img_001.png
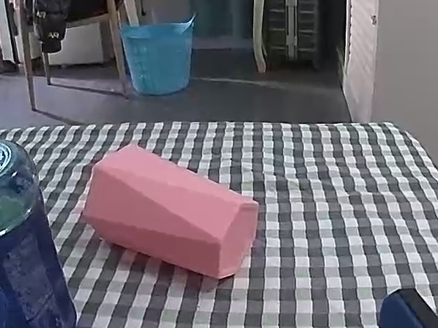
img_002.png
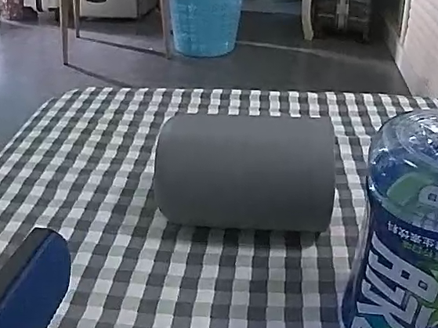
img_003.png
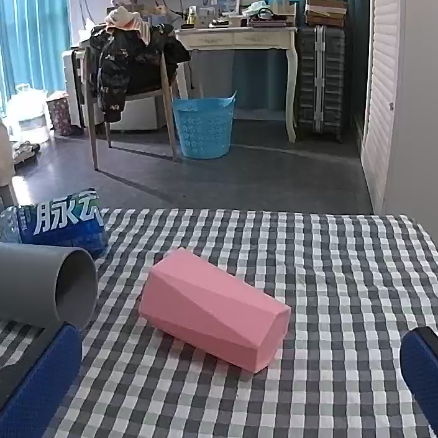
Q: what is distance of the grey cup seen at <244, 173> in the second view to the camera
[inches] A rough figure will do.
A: 10 inches.
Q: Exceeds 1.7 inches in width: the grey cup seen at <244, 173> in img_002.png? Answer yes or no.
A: Yes.
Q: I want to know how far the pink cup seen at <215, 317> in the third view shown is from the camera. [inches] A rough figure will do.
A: 10 inches.
